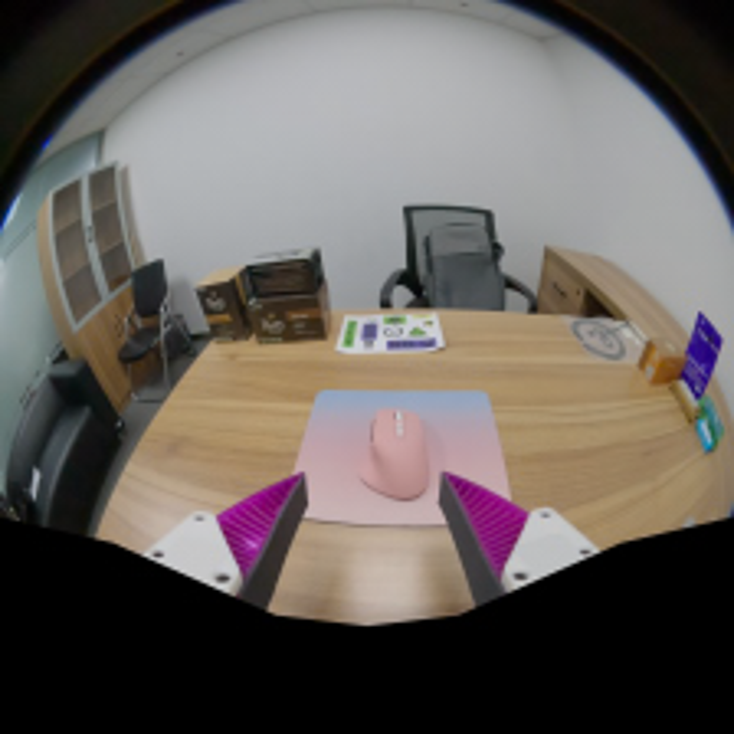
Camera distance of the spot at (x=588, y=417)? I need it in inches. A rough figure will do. 13
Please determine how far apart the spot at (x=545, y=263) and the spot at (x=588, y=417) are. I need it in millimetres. 1141
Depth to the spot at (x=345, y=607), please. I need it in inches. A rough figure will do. 8
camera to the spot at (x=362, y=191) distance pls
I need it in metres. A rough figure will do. 1.42
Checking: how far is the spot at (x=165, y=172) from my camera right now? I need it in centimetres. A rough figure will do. 128
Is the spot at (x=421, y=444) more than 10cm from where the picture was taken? yes
